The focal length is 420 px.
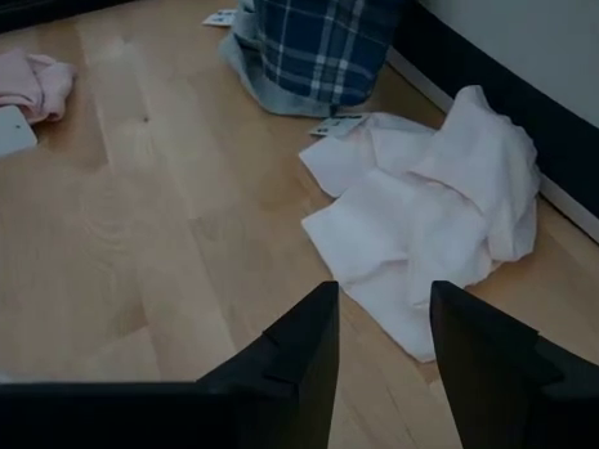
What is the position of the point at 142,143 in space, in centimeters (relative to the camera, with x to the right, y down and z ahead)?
(-13.1, -6.8, 36.7)

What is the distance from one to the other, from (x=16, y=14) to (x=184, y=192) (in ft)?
1.185

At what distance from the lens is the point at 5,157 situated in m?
0.374

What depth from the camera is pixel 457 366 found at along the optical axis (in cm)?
8.3

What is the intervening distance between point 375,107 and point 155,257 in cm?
21.9

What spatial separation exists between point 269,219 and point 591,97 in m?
0.209

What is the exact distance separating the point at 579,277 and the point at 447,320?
0.703 ft

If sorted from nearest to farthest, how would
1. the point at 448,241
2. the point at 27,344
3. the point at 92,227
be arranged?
the point at 448,241
the point at 27,344
the point at 92,227

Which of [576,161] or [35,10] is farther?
[35,10]

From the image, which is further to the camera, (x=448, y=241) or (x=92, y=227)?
(x=92, y=227)

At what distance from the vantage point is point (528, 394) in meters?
0.056

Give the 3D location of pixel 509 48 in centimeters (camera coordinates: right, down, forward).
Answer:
(12.5, -10.6, 23.7)

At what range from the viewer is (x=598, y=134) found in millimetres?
208

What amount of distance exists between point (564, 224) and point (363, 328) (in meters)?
0.160

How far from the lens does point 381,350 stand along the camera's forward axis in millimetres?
234

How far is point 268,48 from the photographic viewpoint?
1.000 feet

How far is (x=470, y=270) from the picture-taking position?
223 mm

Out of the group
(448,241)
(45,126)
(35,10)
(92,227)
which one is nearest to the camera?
(448,241)

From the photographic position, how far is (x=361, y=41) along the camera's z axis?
287 mm

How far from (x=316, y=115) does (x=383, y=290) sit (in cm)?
17.8

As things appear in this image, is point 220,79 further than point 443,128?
Yes

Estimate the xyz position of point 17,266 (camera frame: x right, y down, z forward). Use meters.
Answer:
(-0.189, 0.029, 0.302)

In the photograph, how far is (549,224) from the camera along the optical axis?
27.2cm
